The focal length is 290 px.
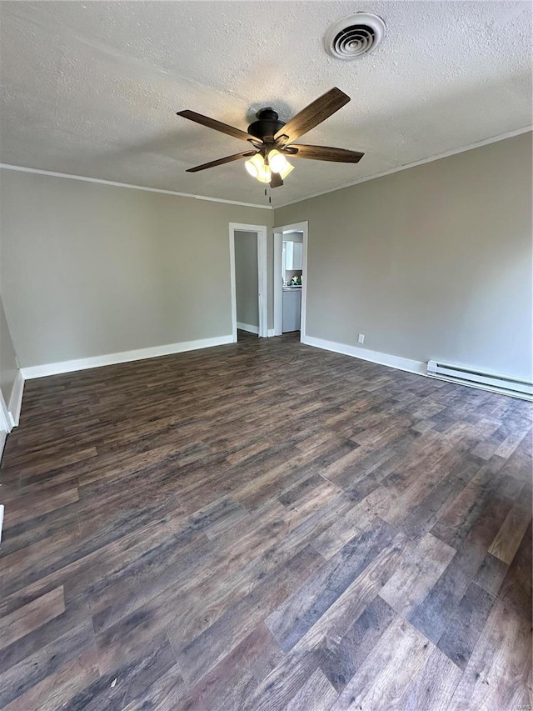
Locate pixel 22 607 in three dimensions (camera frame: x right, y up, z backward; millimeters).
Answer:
(-1038, -1068, -1216)

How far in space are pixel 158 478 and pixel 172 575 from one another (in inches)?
28.1

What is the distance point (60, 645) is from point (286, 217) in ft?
18.4

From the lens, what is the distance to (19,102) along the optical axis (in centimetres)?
207

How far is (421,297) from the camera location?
143 inches

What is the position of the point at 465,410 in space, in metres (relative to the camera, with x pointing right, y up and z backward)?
(1.96, -0.54, -2.83)

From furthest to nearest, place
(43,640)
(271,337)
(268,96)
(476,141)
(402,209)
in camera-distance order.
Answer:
(271,337) > (402,209) > (476,141) > (268,96) > (43,640)

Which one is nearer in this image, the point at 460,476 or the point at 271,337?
the point at 460,476

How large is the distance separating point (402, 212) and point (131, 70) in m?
3.18

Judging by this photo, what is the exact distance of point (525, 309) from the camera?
286 cm

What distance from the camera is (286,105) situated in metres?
2.19

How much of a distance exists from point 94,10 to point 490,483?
136 inches

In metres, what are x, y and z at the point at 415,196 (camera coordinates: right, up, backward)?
(1.82, 1.95, -3.50)

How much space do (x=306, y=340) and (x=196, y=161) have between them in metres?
3.24

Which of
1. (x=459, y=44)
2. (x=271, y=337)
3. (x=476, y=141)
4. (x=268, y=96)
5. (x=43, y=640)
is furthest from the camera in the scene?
(x=271, y=337)

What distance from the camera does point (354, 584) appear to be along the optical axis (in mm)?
1294

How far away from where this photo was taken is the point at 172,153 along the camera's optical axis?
3.01 meters

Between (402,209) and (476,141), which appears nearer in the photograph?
(476,141)

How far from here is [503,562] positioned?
4.57 feet

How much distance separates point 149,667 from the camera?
1.02 metres

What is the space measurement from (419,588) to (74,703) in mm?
1352

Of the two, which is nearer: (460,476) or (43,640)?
(43,640)

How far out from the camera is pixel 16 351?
11.8ft
